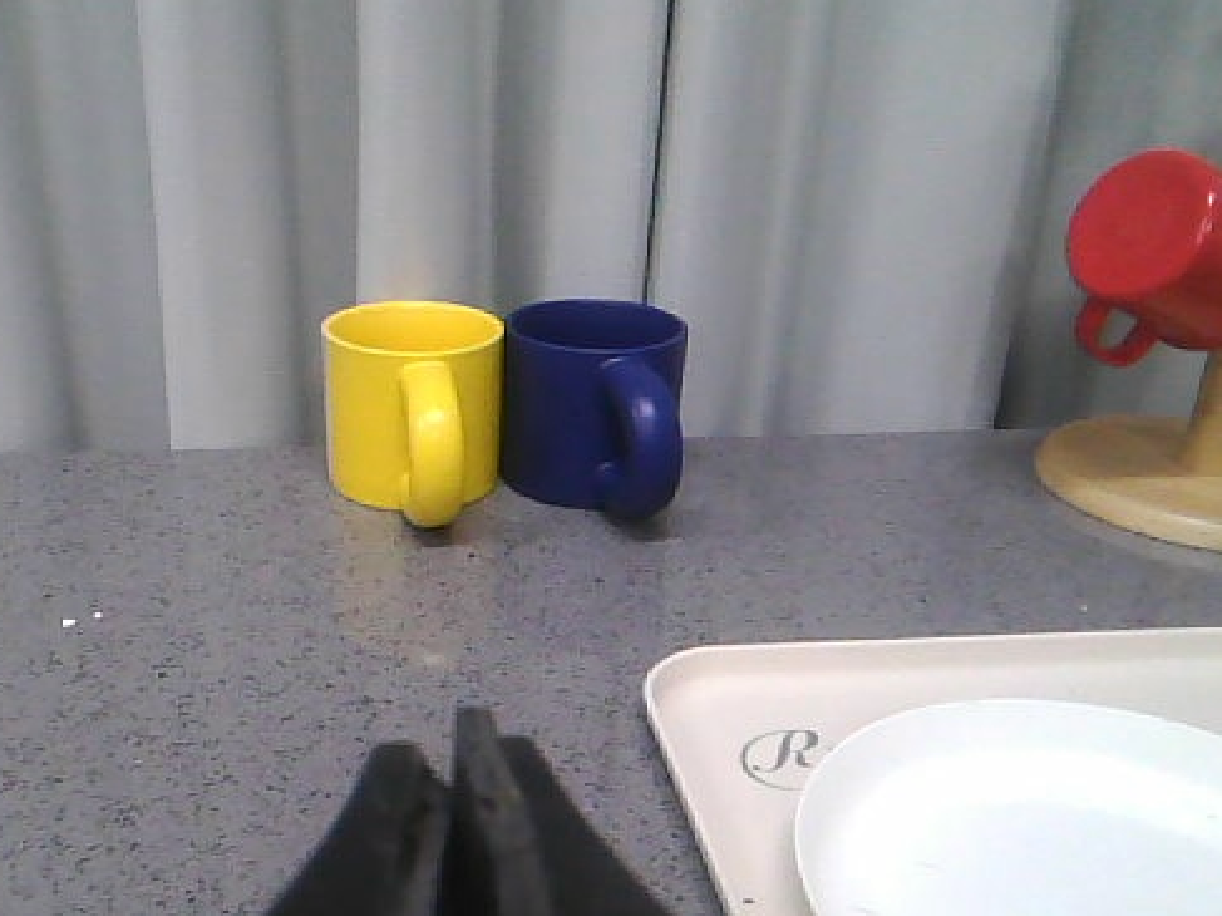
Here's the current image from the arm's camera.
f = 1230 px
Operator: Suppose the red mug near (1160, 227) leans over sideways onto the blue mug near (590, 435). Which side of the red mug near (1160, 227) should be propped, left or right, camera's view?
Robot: left
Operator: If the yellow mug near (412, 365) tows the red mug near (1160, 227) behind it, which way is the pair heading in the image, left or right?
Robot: left
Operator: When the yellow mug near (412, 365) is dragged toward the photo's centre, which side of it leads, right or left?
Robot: right
